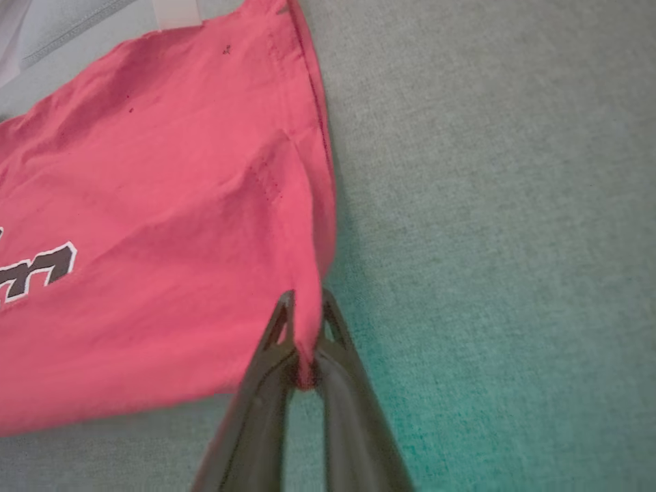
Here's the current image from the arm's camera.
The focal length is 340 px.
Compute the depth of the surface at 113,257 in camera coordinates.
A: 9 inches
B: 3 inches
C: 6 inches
C
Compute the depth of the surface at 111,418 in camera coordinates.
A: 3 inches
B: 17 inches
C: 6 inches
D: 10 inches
C
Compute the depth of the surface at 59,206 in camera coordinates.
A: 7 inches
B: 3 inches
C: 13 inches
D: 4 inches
A
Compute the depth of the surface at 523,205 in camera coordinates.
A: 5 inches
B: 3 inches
A
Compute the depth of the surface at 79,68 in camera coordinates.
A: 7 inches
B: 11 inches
B
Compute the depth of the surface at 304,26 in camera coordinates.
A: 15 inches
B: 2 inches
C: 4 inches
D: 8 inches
D
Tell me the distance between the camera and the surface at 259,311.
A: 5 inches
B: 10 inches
A
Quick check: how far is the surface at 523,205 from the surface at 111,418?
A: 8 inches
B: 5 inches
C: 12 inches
A
